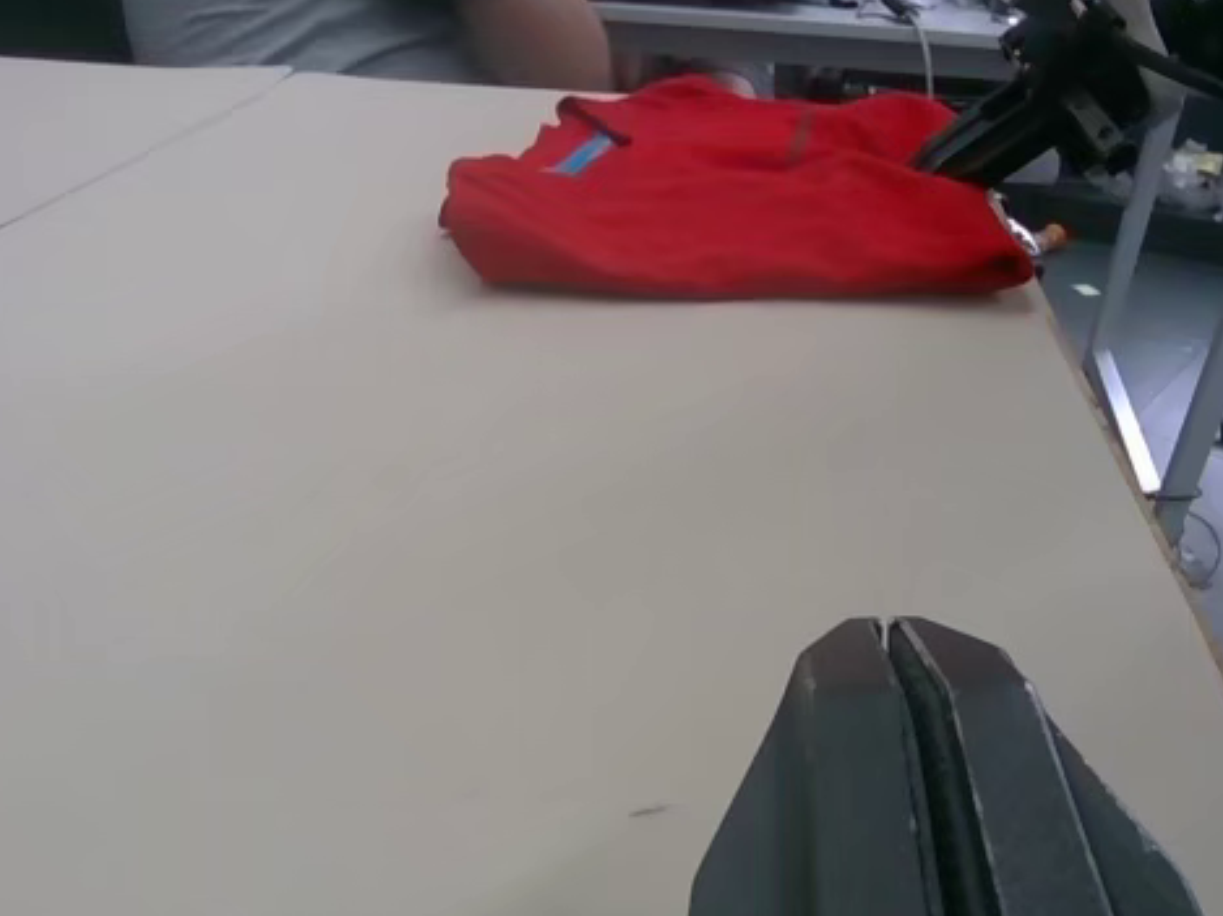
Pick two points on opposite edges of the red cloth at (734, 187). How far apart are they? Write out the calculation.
True size ≈ 19.7 cm
Endpoints: (449, 187), (979, 187)
Apparent size = 979 − 449 = 530 px
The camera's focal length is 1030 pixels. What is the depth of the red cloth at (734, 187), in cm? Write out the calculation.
Depth = focal length × true size / apparent size = 1030 × 19.7 / 530 = 38.3 cm
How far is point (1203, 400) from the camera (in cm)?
120.4
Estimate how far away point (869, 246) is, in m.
0.36
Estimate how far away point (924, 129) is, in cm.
45.3
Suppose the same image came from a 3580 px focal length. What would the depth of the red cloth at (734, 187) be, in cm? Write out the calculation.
Depth = focal length × true size / apparent size = 3580 × 19.7 / 530 = 133.1 cm
